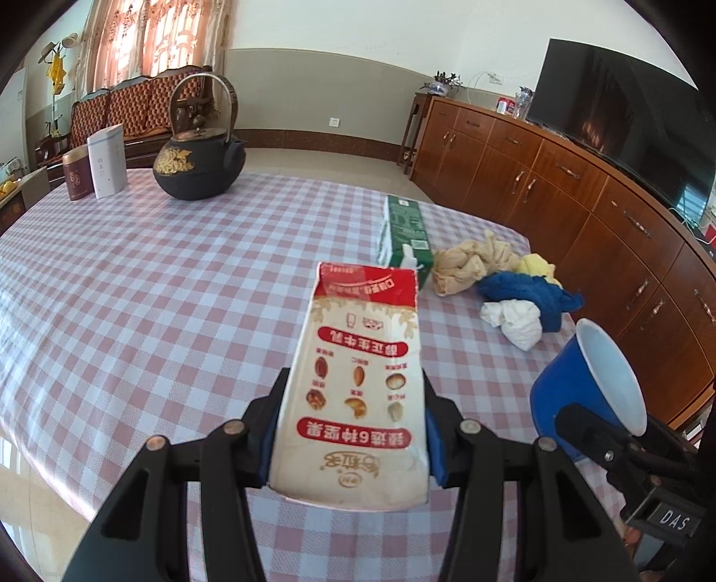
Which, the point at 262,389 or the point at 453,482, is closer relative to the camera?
the point at 453,482

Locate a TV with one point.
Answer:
(626, 102)

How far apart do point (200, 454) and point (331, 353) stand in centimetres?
6.0

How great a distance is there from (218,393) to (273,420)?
9.9 cm

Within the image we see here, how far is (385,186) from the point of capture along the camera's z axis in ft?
6.084

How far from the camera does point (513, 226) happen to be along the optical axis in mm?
1093

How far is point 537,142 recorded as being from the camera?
85.1 centimetres

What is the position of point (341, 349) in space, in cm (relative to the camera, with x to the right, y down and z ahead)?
(-0.3, 1.7, 10.5)

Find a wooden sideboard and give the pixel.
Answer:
[582, 201]

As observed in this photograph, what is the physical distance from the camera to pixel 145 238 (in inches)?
10.12

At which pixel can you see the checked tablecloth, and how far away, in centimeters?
(156, 290), 20.7 centimeters

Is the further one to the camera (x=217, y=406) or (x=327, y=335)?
(x=217, y=406)

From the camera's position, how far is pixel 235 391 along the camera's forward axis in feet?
0.531

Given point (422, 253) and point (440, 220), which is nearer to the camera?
point (422, 253)

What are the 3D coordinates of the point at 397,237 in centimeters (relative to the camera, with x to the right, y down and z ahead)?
(4.2, -5.9, 23.2)

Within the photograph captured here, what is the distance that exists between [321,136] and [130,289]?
2.505 metres

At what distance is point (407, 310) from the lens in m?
0.122

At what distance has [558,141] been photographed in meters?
0.736

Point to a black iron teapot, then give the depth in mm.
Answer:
(200, 156), 283 mm

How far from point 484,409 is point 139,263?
0.354m

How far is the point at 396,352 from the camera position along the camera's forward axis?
0.355 ft
